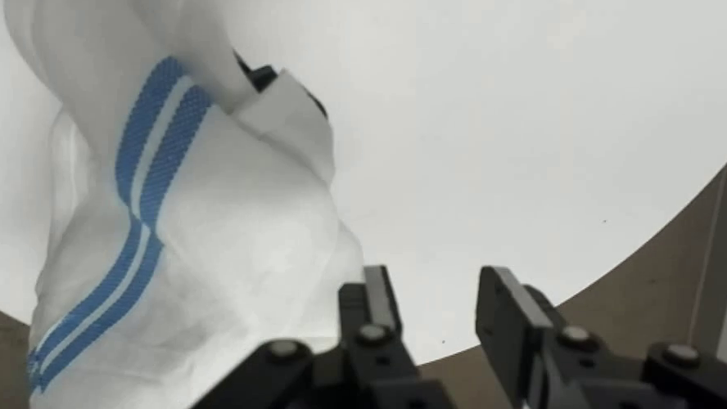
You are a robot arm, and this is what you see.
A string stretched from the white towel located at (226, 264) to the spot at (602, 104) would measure 45.4 cm.
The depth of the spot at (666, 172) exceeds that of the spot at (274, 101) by 42.5 cm.
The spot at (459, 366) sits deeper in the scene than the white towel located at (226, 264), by 140.6 cm.
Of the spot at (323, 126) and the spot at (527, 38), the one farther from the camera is the spot at (527, 38).
